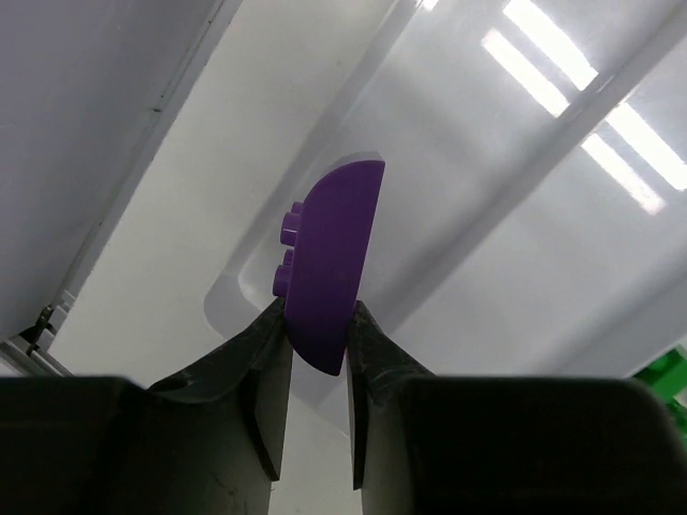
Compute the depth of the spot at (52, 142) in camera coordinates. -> It's roughly 213 millimeters from the lens.
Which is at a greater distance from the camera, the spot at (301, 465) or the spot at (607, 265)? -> Looks like the spot at (301, 465).
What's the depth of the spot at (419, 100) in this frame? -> Roughly 182 millimeters.
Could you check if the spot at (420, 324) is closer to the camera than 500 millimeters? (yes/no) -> yes
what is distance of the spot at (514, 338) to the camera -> 208 millimeters or so.
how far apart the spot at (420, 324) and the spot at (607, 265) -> roughly 89 millimeters
